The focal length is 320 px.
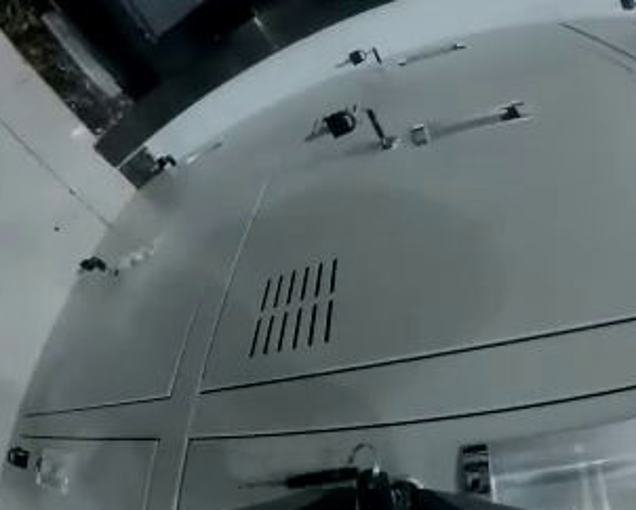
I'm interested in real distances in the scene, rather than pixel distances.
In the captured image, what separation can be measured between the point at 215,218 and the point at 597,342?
0.376 metres

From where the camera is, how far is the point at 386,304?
17.9cm

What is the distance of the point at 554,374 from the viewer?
106 millimetres

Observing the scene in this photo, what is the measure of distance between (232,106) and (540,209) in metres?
0.623

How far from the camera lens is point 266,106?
637mm

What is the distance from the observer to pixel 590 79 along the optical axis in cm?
25.1

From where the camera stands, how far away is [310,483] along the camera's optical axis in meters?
0.127

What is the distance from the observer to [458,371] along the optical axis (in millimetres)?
131

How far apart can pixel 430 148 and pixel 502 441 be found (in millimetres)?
241

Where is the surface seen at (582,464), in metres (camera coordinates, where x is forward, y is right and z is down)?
(0.076, 0.100, 0.076)

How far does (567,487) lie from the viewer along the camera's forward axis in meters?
0.074

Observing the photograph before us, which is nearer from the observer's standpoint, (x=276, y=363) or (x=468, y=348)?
(x=468, y=348)

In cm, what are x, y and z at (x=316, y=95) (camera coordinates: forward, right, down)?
(53.1, -0.8, -26.1)

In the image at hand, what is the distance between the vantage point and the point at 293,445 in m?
0.147

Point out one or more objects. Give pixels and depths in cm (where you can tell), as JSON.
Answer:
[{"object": "key", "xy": [380, 494]}, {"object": "handle", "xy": [592, 464], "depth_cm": 7.4}]

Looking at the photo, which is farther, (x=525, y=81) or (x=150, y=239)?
(x=150, y=239)

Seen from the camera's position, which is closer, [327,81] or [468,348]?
[468,348]

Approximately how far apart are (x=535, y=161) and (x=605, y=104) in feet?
0.389
